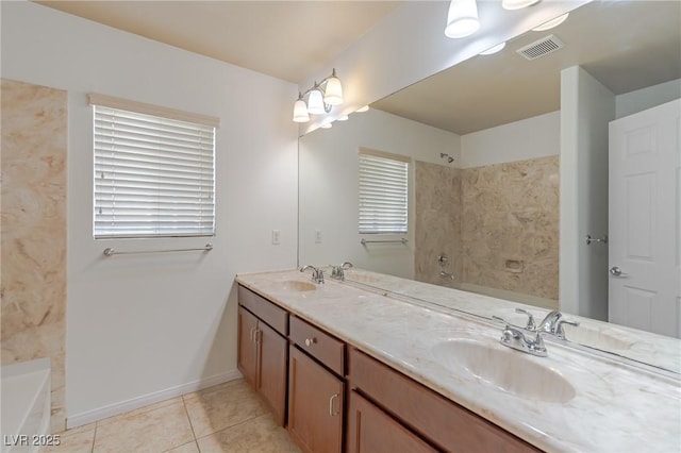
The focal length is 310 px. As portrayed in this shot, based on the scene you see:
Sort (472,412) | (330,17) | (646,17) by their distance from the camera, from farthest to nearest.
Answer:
(330,17) > (646,17) > (472,412)

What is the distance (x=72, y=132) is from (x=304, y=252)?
1.73 m

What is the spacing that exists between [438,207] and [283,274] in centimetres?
142

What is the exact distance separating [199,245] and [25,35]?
1.50 metres

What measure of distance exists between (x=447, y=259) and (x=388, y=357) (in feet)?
2.39

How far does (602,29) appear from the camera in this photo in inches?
40.9

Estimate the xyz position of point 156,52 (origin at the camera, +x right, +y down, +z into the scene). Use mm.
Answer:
(-1250, -1185, 2082)

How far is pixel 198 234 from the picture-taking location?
224cm

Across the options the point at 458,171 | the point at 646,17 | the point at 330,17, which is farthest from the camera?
the point at 330,17

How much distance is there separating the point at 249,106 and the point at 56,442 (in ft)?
8.04

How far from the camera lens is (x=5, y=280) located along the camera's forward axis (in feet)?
5.45

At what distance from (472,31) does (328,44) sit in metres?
1.12

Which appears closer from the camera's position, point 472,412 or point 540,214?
point 472,412

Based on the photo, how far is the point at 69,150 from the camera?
71.3 inches

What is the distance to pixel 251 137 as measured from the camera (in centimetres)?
248

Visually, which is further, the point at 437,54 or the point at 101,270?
the point at 101,270

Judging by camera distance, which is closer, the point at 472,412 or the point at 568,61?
the point at 472,412

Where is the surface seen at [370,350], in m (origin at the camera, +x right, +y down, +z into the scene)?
(0.11, 0.44, 1.09)

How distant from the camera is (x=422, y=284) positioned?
169 centimetres

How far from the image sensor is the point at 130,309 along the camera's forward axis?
2.01m

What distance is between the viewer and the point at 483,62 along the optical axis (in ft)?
4.52

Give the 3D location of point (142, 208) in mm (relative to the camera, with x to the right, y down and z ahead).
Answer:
(-1323, -117, 2037)

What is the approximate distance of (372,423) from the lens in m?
1.07
